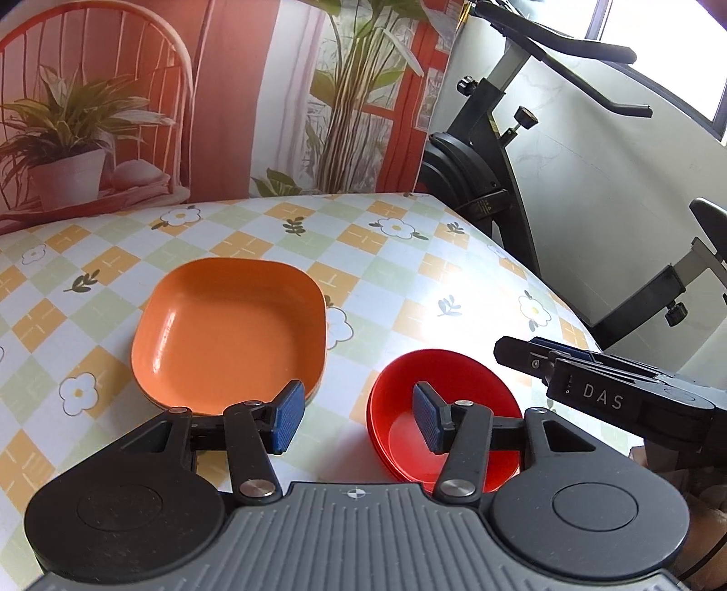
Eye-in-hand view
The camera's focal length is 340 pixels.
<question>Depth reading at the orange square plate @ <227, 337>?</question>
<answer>10.7in</answer>
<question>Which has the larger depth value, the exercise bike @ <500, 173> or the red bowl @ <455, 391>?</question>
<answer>The exercise bike</answer>
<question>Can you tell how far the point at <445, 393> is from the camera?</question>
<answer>10.6in</answer>
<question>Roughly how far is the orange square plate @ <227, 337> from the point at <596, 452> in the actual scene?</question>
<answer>10.6in</answer>
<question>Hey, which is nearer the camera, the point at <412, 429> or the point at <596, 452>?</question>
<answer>The point at <596, 452></answer>
